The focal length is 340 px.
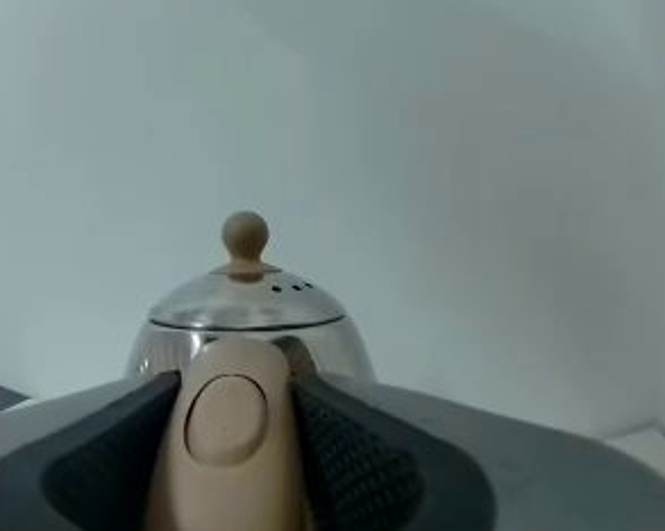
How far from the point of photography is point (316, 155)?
0.283 meters

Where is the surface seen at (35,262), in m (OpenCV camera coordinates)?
(-0.414, 0.012, 0.367)

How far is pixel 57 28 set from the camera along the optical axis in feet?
0.998

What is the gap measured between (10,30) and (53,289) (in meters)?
0.475

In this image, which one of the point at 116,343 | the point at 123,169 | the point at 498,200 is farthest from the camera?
the point at 116,343

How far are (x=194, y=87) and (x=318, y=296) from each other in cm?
23.8

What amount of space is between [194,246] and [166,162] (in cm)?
9.4

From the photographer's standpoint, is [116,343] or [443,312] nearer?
[443,312]

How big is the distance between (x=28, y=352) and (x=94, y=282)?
22.4cm

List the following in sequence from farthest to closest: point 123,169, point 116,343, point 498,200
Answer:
point 116,343 → point 123,169 → point 498,200

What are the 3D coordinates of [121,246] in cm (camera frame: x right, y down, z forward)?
(-23.4, -1.5, 33.3)

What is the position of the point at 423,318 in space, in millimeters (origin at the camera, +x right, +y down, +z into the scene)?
(75, 44, 292)

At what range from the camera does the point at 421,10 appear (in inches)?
9.75

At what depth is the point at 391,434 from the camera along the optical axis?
0.084m

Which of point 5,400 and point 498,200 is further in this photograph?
point 5,400

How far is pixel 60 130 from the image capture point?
0.328 metres

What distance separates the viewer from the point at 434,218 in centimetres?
27.7

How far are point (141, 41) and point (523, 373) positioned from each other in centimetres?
50.1

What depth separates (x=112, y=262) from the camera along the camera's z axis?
0.339 metres

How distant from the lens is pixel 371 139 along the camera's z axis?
0.901 ft

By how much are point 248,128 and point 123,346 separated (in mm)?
290

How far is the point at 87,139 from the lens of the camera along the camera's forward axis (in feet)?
1.056

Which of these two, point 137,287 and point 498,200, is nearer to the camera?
point 498,200
